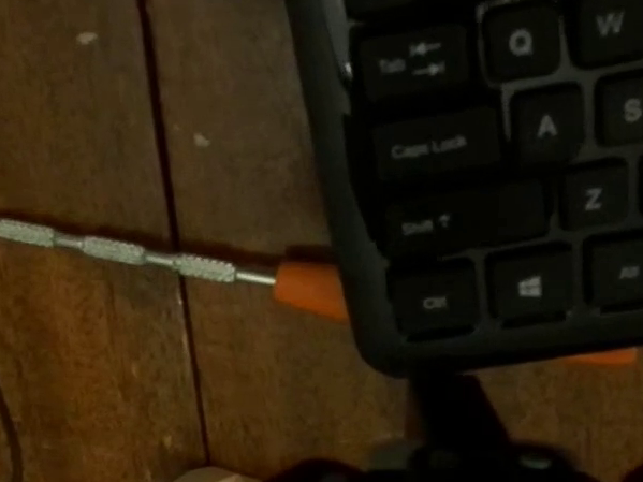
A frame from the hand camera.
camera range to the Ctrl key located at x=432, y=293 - 20.0 cm
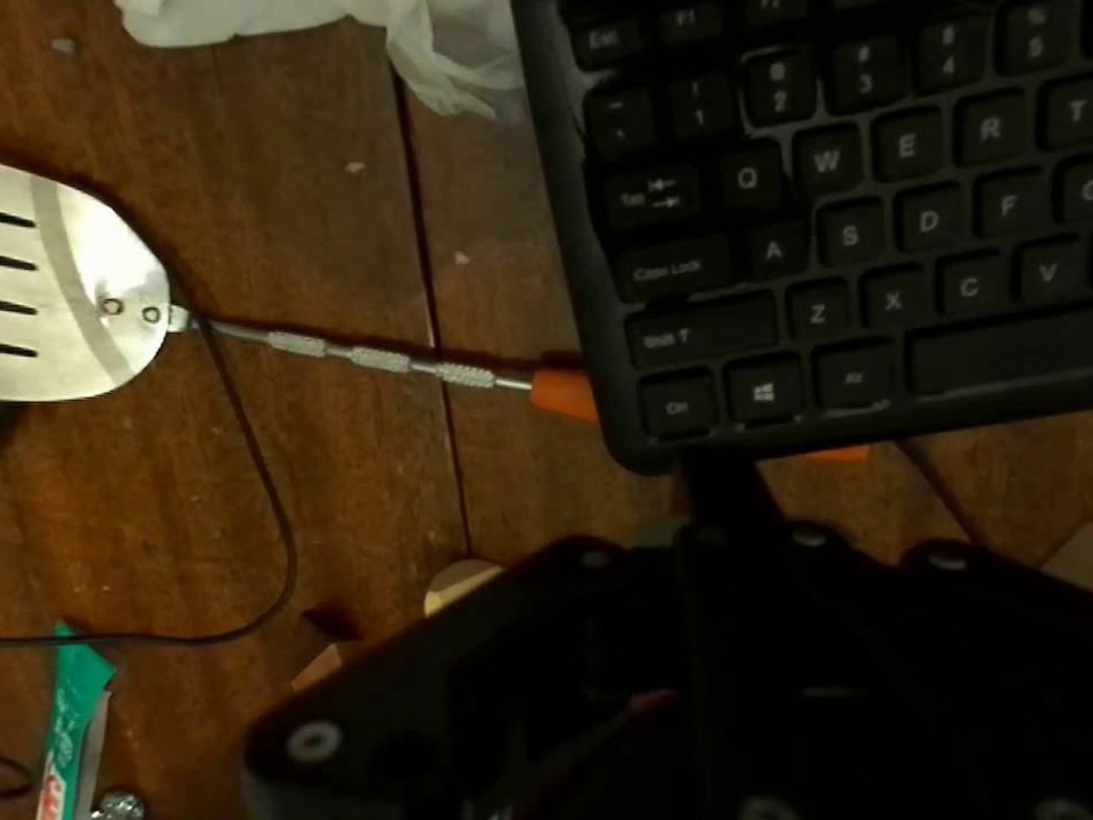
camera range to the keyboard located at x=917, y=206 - 20.6 cm
